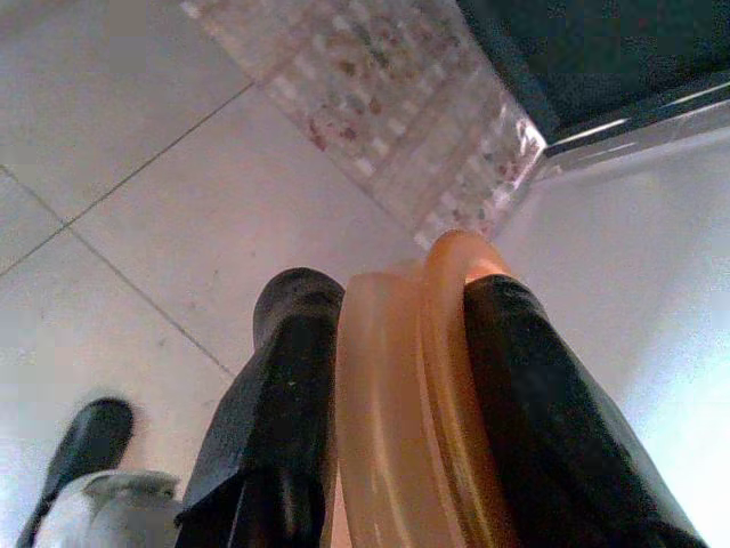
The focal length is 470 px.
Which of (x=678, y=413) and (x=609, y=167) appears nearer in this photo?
(x=678, y=413)

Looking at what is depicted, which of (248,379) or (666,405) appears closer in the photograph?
(248,379)

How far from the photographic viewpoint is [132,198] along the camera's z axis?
606 mm

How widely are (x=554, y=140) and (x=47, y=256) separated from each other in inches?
35.38

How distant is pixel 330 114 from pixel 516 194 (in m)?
0.410

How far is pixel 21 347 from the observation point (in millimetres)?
539

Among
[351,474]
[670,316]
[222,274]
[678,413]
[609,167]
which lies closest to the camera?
[351,474]

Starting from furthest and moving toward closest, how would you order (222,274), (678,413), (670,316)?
(222,274) > (670,316) > (678,413)

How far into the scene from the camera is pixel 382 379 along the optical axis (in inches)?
2.66

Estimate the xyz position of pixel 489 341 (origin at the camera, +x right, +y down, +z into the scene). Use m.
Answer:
(0.018, 0.010, 0.070)

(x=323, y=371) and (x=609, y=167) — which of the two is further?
(x=609, y=167)

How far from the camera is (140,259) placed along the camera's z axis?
60.5 centimetres

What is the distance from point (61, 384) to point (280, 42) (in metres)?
0.566

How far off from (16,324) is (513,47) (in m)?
0.891

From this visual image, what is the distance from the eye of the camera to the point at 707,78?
0.692m

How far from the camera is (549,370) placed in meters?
0.062

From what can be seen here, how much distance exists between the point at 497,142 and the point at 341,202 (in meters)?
0.363

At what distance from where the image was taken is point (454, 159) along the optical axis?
0.857 m

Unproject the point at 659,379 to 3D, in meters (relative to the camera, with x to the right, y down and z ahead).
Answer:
(0.282, 0.104, 0.451)

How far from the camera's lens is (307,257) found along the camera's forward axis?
720 millimetres

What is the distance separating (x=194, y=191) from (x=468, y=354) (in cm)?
64.3

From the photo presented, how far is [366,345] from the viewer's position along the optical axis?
73 millimetres

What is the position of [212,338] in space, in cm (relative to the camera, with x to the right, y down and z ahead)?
(-22.4, 9.1, 64.1)
